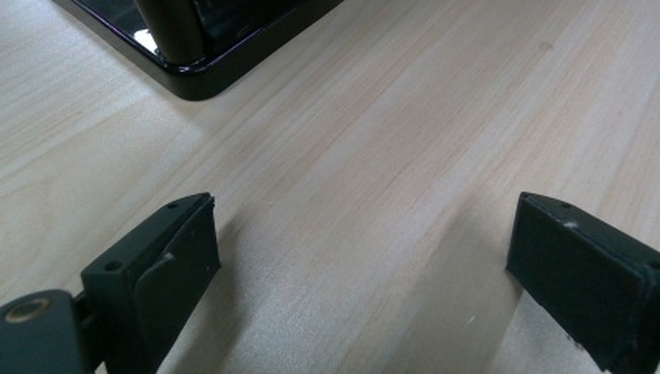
Seen from the camera, pixel column 642, row 123 lies at a depth of 12.7cm.
Along the camera's viewing axis, pixel column 248, row 42 is 12.9cm out.
From the camera's viewpoint, the farther of pixel column 91, row 281 and pixel column 530, row 70 is pixel column 530, row 70.
Pixel column 172, row 83 lies at roughly 12.4cm from the camera.
The distance from pixel column 248, row 42 to pixel column 427, row 268 is 10.4cm.
